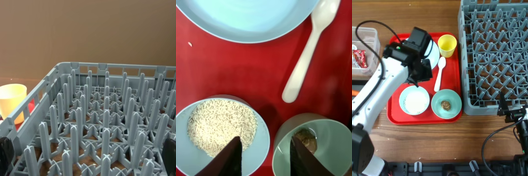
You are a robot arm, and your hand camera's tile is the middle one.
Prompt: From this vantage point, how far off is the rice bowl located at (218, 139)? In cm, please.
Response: approx. 22.4 cm

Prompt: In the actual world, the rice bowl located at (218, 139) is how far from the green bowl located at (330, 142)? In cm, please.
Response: approx. 17.6 cm

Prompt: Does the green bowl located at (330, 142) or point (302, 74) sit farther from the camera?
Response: the green bowl located at (330, 142)

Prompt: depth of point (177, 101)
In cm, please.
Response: approx. 21.5 cm

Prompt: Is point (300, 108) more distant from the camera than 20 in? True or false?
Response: false

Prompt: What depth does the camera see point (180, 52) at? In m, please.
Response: approx. 0.198 m

